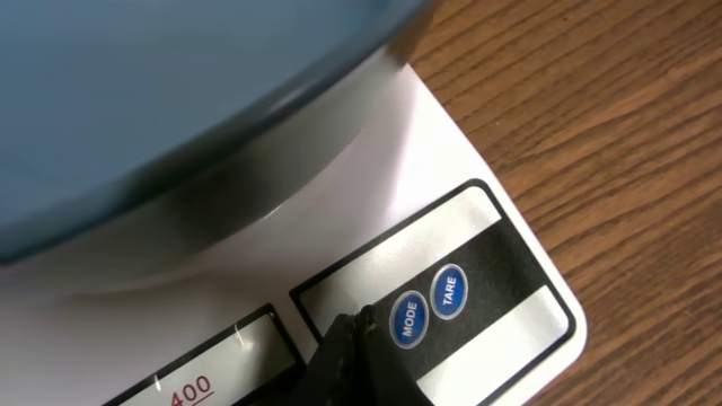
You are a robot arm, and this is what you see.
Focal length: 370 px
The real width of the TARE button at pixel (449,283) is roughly 1.1 centimeters.
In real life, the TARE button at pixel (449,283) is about 1.6 centimeters long.
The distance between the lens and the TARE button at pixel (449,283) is 10.7 centimeters.
